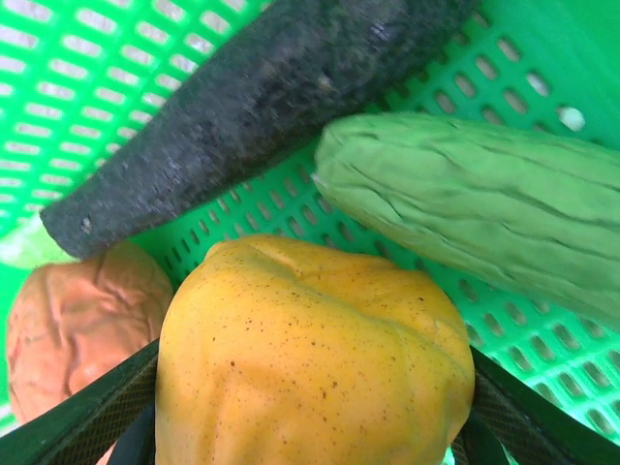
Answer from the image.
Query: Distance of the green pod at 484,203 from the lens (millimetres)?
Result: 75 mm
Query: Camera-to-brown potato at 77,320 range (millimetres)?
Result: 117 mm
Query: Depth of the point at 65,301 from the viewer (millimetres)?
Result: 118 mm
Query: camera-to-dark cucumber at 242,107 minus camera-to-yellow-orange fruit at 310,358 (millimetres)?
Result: 23 mm
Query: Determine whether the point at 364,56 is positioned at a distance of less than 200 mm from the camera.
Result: yes
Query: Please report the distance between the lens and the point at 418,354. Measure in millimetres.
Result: 69 mm
